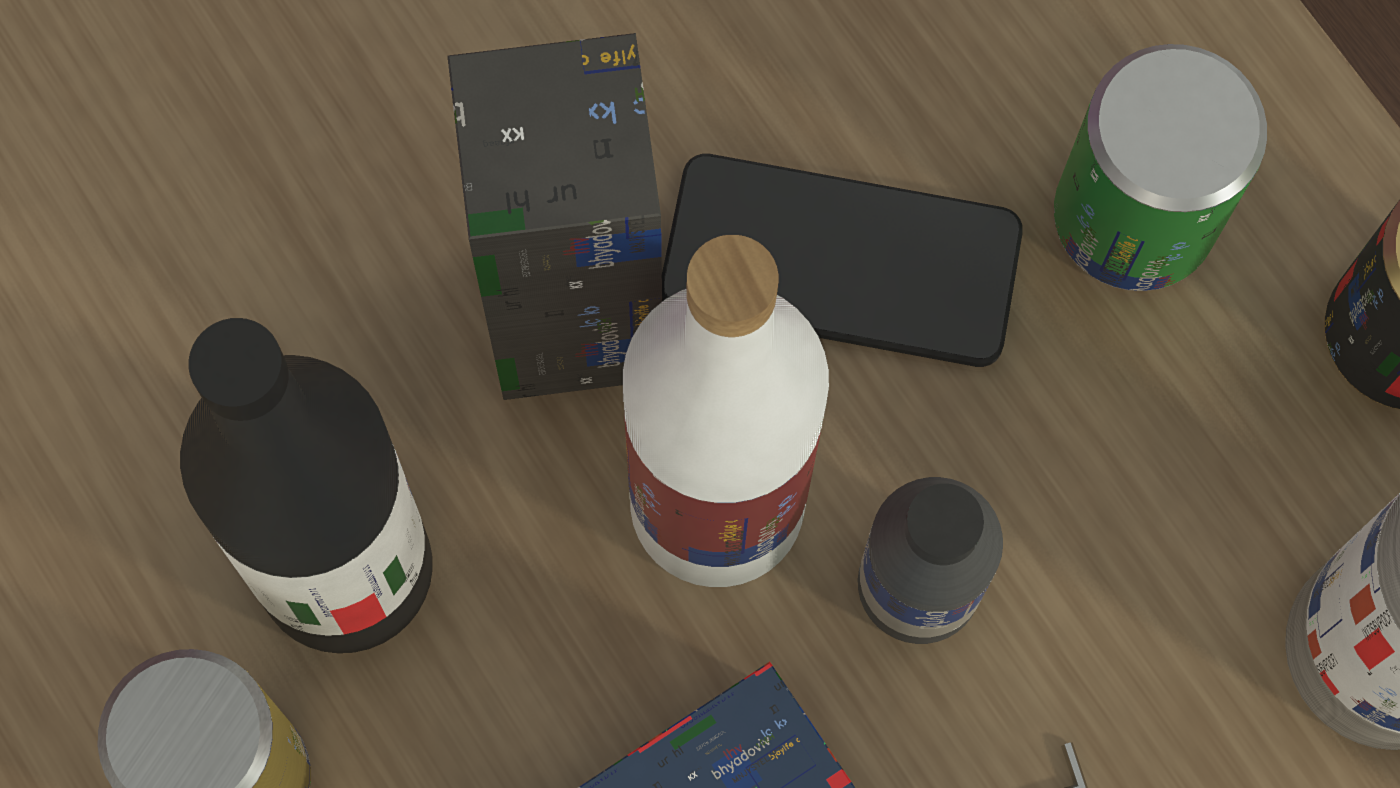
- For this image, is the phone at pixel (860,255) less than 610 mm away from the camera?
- No
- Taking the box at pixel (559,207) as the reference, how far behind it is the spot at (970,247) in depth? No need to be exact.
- Approximately 212 mm.
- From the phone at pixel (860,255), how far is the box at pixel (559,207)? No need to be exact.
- Just about 244 mm.
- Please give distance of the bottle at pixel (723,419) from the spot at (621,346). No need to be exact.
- It's about 182 mm.
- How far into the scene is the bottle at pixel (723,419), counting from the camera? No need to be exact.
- 944 mm or so.
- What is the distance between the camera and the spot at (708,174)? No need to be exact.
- I'd estimate 1194 mm.
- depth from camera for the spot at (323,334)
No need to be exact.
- It's roughly 1179 mm from the lens.
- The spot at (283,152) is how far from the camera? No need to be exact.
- About 1203 mm.
